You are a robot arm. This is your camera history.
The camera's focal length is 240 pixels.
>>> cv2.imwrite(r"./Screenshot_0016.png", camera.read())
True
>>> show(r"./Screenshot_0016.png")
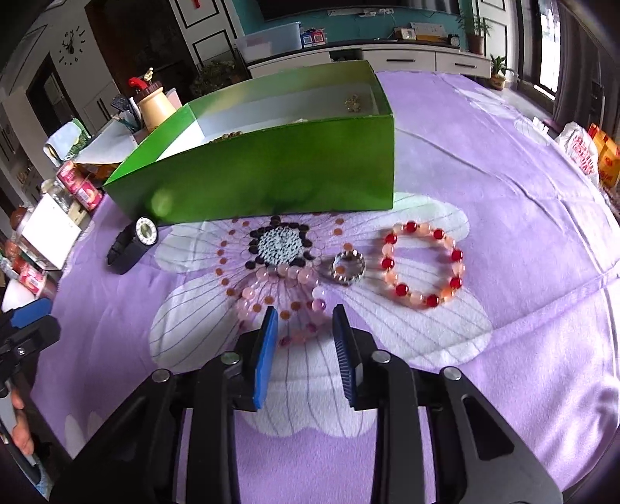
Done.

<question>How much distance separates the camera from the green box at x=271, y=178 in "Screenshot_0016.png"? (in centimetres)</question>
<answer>15.5</answer>
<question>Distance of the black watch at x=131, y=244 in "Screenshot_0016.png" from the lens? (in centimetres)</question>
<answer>17.8</answer>
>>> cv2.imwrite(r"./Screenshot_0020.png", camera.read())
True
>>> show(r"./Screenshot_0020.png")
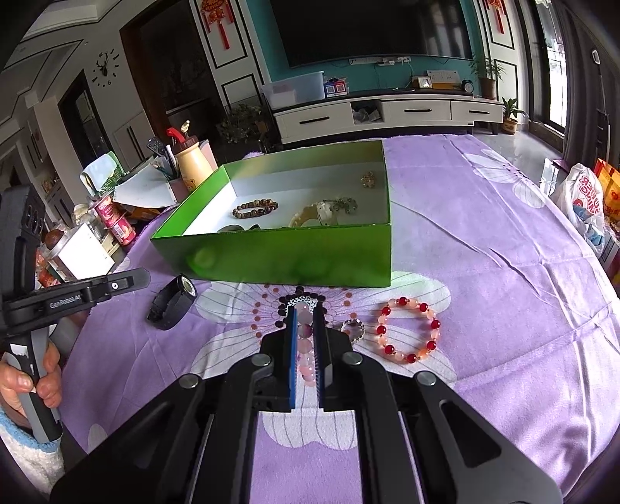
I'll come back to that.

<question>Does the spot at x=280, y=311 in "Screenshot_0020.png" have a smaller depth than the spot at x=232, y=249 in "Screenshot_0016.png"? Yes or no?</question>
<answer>no</answer>
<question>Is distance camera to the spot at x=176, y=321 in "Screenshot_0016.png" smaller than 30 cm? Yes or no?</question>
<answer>yes</answer>
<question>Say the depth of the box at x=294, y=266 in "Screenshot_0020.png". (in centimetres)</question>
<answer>22.1</answer>
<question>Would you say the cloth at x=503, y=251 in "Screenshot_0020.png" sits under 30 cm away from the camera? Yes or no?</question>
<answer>yes</answer>
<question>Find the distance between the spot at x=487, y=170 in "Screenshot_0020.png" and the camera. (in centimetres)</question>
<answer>32.2</answer>
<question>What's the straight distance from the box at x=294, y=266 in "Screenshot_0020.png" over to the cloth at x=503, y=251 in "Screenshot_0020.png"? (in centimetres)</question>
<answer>23.2</answer>
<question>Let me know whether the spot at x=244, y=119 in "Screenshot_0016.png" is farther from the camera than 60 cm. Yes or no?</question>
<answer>no</answer>
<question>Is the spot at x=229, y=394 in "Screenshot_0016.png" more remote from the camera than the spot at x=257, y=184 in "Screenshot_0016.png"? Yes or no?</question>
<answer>no</answer>
